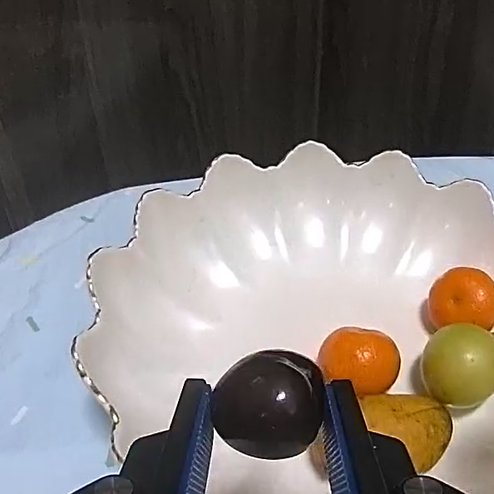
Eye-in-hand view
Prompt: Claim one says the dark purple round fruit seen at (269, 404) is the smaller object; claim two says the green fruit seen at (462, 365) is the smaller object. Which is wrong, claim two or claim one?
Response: claim two

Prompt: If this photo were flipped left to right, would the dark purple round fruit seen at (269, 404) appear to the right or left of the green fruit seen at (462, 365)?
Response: right

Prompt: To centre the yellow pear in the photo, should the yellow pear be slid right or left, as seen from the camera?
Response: left

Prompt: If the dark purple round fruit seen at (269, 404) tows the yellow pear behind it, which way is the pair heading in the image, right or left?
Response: left

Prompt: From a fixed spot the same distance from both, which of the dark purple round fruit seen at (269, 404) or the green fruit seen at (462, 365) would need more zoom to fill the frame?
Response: the dark purple round fruit

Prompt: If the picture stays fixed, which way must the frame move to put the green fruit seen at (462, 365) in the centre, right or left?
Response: right

